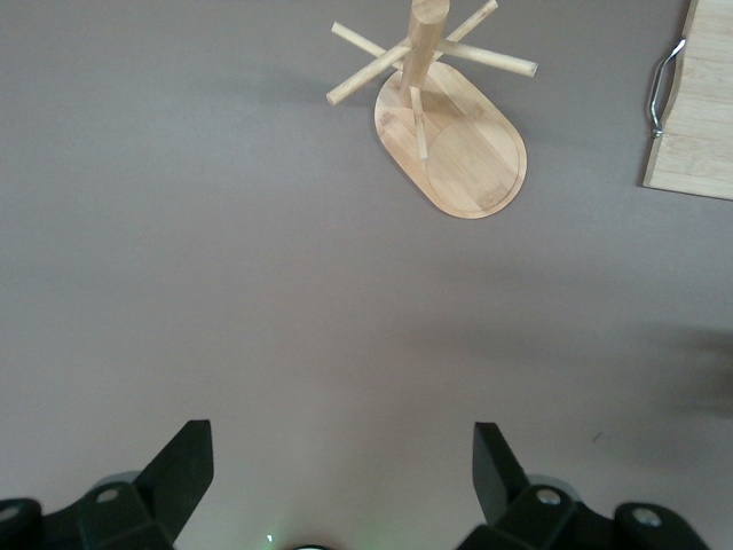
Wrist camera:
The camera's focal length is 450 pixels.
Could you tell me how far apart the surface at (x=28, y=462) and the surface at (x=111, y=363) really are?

21.8 centimetres

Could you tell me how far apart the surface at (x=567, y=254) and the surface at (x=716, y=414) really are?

32.5 centimetres

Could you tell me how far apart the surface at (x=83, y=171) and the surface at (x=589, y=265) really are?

69.3 centimetres

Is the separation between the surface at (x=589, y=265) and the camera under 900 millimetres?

Yep

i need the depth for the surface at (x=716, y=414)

63.2 centimetres

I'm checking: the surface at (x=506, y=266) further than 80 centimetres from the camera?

Nope

